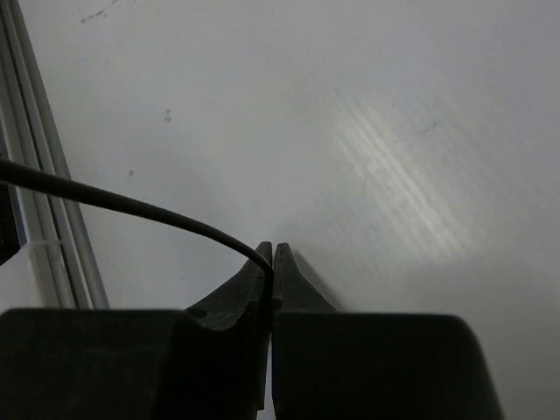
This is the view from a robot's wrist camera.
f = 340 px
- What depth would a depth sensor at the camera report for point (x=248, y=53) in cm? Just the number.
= 18.1
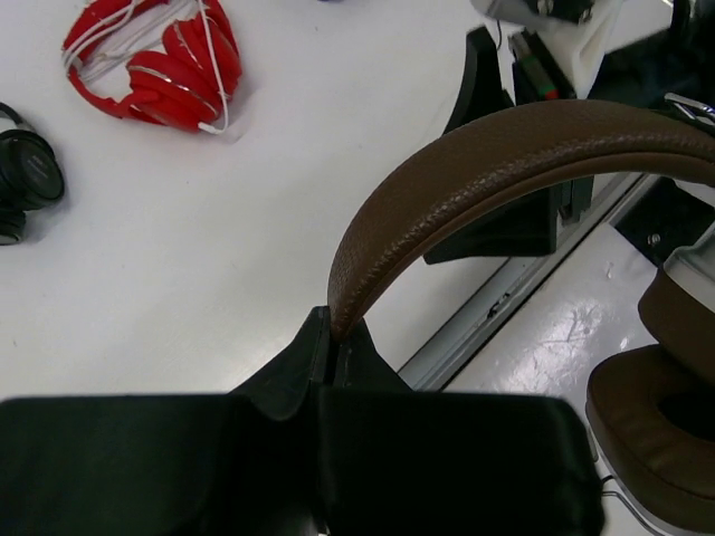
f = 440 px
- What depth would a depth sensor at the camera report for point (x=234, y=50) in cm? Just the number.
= 45.4
